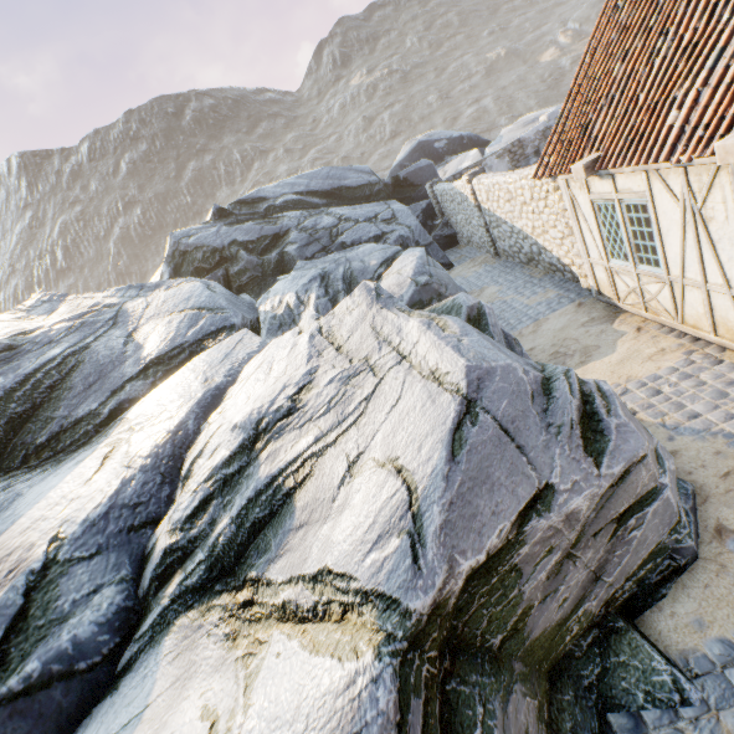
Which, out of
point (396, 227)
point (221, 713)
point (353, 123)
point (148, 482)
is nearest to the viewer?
point (221, 713)

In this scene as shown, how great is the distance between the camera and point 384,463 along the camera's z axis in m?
3.39

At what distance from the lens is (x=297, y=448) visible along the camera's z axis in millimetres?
4169

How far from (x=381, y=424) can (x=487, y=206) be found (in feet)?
41.0

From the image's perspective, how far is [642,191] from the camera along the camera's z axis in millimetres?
6340

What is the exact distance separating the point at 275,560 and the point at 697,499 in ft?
15.4

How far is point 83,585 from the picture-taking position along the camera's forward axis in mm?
4335

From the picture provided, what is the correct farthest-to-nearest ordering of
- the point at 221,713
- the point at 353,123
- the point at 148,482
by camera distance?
the point at 353,123
the point at 148,482
the point at 221,713

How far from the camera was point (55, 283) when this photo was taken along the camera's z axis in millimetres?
74791

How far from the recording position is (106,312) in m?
12.2

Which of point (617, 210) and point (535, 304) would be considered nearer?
point (617, 210)

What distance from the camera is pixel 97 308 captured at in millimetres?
12320

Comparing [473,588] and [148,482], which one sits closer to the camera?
[473,588]

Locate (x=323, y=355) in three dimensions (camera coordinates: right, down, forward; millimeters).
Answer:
(-567, -143, 5101)

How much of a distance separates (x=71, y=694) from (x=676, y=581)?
6.07 m

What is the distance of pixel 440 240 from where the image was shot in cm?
2019

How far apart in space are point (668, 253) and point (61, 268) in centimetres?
9568

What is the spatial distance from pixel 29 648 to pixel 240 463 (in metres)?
2.59

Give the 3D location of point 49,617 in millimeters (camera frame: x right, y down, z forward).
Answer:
(-3323, 2619, 4036)

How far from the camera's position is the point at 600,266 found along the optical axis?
8.52m

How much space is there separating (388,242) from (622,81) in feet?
34.2

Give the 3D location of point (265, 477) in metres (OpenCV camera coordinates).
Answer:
(-1.07, 1.15, 4.11)
